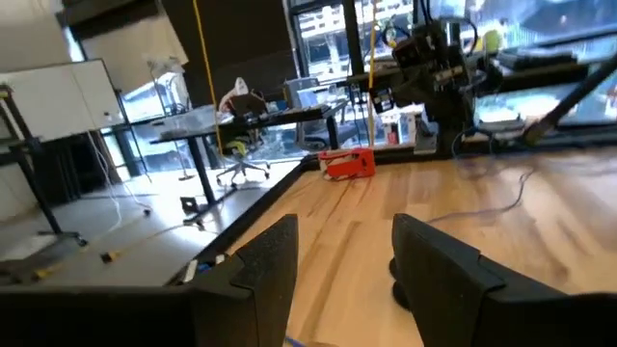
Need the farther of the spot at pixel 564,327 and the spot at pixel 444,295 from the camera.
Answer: spot at pixel 444,295
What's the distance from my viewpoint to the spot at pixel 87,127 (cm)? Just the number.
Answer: 384
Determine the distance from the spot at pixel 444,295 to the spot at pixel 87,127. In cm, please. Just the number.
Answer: 475
